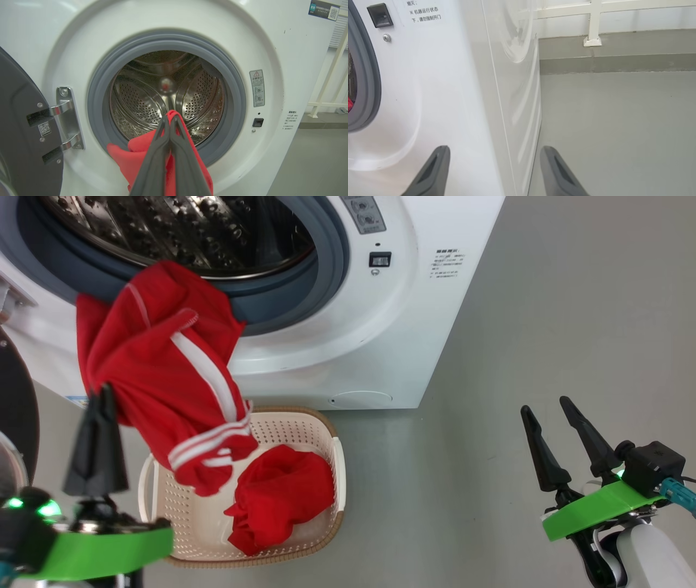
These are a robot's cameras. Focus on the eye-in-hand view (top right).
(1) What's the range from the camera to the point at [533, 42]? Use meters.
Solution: Around 0.509 m.
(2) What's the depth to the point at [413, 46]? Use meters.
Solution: Approximately 0.200 m.
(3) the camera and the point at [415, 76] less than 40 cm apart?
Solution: Yes
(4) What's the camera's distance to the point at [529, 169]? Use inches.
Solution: It's roughly 19.9 in from the lens.
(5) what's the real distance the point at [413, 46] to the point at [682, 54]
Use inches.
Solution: The distance is about 35.7 in.
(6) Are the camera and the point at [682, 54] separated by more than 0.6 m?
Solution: Yes
